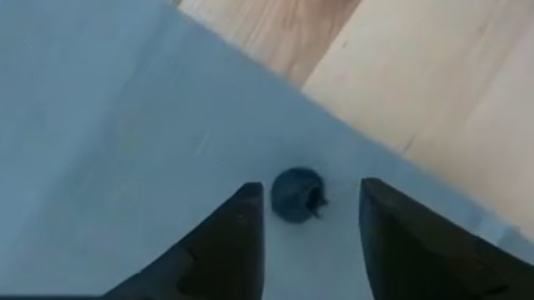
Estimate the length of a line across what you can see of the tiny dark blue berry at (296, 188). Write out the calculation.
Real span ≈ 1.6 cm
Opposite edges: (293, 169), (302, 223)
Span in pixels = sqrt((302 - 293)^2 + (223 - 169)^2) = 55 px
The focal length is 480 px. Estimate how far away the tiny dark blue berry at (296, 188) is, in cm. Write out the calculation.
Depth = focal length * real span / span in pixels = 480 * 1.6 / 55 = 14.0 cm
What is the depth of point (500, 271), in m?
0.064
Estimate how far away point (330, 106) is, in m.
0.140
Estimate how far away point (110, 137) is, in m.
0.141
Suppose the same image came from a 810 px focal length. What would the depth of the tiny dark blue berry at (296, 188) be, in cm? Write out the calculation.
Depth = focal length * real span / span in pixels = 810 * 1.6 / 55 = 23.6 cm
